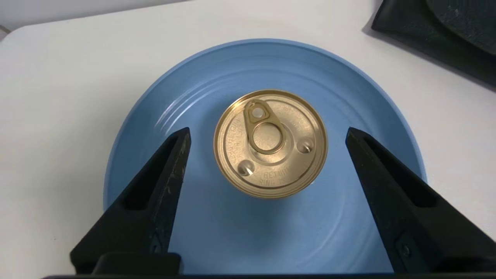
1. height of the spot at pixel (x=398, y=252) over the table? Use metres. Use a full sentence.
Measured up from the table, the spot at pixel (x=398, y=252) is at 0.096 meters.
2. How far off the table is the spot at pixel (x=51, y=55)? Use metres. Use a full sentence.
Measured up from the table, the spot at pixel (x=51, y=55) is at 0.000 meters.
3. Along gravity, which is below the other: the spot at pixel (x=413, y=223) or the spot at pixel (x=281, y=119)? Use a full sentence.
Of the spot at pixel (x=413, y=223) and the spot at pixel (x=281, y=119), the spot at pixel (x=281, y=119) is lower.
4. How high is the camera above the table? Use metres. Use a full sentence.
The lens's height over the table is 0.189 meters.
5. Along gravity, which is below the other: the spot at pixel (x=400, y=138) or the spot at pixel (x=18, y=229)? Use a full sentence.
The one that's lower is the spot at pixel (x=18, y=229).
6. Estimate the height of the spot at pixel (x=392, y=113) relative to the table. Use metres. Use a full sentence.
The spot at pixel (x=392, y=113) is 0.027 meters above the table.
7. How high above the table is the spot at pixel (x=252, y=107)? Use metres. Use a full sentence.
The spot at pixel (x=252, y=107) is 0.045 meters above the table.
